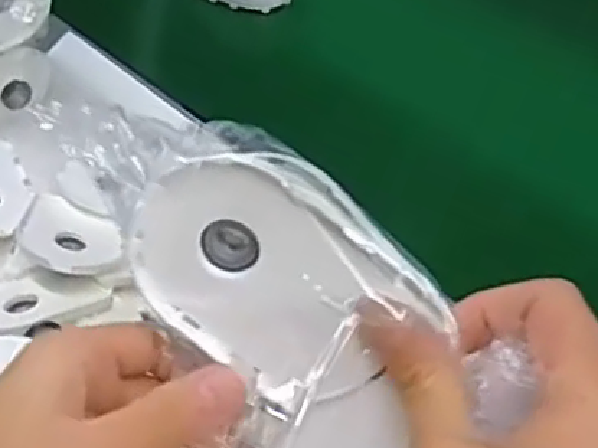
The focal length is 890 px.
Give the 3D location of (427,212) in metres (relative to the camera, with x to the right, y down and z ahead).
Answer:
(0.199, -0.020, 1.429)

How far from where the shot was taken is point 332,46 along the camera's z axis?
4.498 feet

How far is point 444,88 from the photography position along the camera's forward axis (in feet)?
4.472

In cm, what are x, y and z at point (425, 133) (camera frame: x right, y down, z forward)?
(19.3, -14.2, 139.4)

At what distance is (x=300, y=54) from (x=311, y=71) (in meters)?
0.034

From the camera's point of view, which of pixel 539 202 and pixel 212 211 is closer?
pixel 212 211

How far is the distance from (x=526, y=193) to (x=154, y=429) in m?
1.209

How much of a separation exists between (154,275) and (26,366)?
46 mm

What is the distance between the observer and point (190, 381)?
0.248 m

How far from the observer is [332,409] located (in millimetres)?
276

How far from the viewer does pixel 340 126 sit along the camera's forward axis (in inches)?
55.59

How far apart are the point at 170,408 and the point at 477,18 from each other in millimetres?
1170

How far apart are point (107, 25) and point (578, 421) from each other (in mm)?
1043

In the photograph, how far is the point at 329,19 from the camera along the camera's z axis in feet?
4.410

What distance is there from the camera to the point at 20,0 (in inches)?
19.76

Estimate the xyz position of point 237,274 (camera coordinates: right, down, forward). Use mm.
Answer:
(-19, 15, 266)

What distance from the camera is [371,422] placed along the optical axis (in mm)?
273

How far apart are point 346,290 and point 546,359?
0.182ft

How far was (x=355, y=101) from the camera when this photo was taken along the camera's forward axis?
140.4 cm
